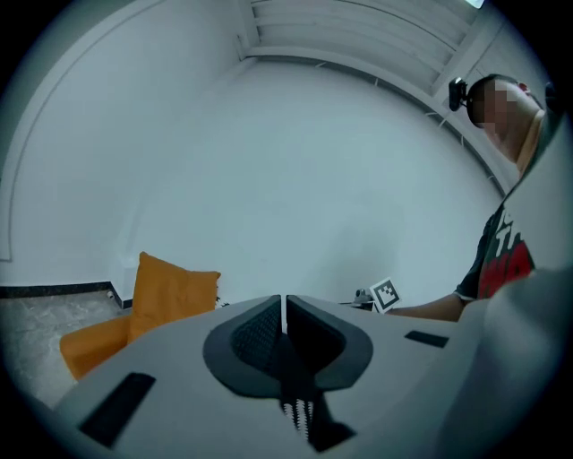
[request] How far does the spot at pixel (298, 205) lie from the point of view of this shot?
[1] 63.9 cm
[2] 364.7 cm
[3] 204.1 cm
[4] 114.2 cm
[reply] 1
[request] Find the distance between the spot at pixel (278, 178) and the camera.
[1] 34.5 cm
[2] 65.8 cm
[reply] 2
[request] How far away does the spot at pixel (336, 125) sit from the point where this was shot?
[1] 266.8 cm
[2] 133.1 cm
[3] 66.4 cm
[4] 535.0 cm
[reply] 3
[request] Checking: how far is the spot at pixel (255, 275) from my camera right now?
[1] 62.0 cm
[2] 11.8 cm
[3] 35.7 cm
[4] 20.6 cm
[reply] 1
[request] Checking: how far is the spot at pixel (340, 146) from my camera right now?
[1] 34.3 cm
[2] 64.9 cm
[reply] 2
